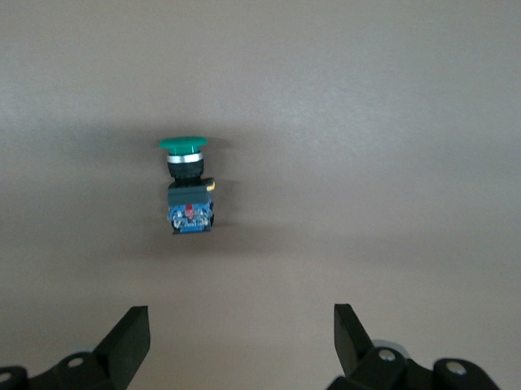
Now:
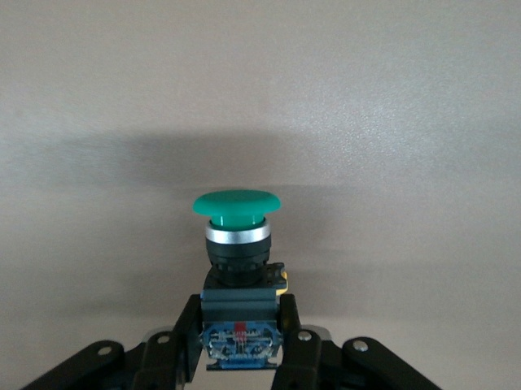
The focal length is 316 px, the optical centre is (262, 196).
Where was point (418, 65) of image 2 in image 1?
[292, 57]
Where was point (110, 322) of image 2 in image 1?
[86, 215]
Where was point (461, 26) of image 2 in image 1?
[318, 35]
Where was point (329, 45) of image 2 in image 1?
[237, 38]
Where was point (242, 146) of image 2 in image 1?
[180, 99]
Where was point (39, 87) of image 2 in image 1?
[42, 47]
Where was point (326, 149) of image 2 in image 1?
[233, 106]
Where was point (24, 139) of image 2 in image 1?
[30, 83]
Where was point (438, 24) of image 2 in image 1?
[304, 33]
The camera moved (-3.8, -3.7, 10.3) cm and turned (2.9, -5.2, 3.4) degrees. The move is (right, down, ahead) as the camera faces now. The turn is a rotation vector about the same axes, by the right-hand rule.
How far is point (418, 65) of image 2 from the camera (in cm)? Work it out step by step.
In image 1: (292, 57)
Lens distortion: small
Without the rotation = (292, 57) rotated by (-2.9, 5.2, -3.4) degrees = (313, 72)
Disparity in x = 313 − 418 = -105 px
Pixels from centre = 313 − 262 = 51 px
Depth = (focal length × move right − pixels from centre × move ahead) / disparity = (316 × (-3.8) − 51 × 10.3) / (-105) = (-1200.8 − 525.3) / (-105) = -1726.1 / (-105) = 16.4 cm
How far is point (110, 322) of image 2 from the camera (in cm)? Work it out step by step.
In image 1: (86, 215)
Lens distortion: small
Without the rotation = (86, 215) rotated by (-2.9, 5.2, -3.4) degrees = (123, 239)
Disparity in y = 239 − 322 = -83 px
Pixels from centre = 239 − 196 = 43 px
Depth = (focal length × move down − pixels from centre × move ahead) / disparity = (316 × (-3.7) − 43 × 10.3) / (-83) = (-1169.2 − 442.9) / (-83) = -1612.1 / (-83) = 19.4 cm
